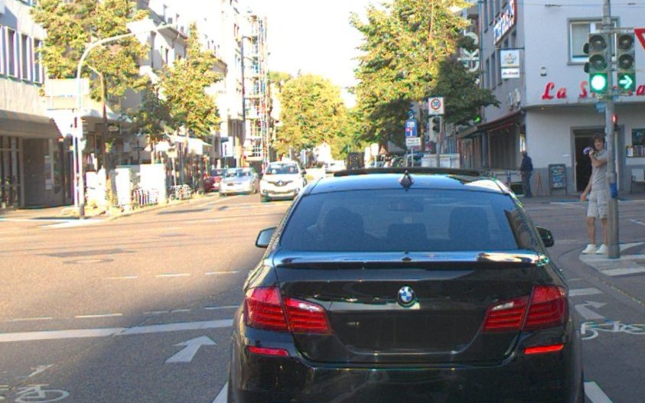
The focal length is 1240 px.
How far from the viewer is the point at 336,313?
5780 millimetres

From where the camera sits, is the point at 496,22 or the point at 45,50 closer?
the point at 45,50

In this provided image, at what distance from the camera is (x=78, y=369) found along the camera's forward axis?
9.70 metres

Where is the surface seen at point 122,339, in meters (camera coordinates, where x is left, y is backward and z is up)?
(1.79, -11.41, -1.19)

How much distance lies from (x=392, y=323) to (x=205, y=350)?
496 centimetres

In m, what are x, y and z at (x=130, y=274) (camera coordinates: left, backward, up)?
(2.66, -17.66, -0.97)

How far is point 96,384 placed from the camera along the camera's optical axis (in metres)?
9.01

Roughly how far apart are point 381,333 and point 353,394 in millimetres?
307

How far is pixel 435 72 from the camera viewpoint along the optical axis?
1947 inches

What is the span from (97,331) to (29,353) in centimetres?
130

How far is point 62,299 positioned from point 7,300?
0.62 meters

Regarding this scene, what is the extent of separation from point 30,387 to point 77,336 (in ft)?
8.92

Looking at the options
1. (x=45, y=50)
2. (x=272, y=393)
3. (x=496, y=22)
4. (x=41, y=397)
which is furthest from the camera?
(x=496, y=22)

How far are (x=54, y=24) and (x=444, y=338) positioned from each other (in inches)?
1636

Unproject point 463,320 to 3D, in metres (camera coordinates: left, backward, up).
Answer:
(-0.67, -5.81, -0.54)

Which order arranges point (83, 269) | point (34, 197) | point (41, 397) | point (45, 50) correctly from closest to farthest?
point (41, 397) → point (83, 269) → point (45, 50) → point (34, 197)

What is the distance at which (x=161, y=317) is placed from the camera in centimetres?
1277

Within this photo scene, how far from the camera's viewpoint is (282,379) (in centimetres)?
579

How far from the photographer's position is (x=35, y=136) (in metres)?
49.6

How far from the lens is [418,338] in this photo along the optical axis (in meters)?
5.81

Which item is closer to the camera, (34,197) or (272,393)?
(272,393)

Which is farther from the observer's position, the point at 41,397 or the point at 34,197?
the point at 34,197

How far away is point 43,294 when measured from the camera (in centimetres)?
1512
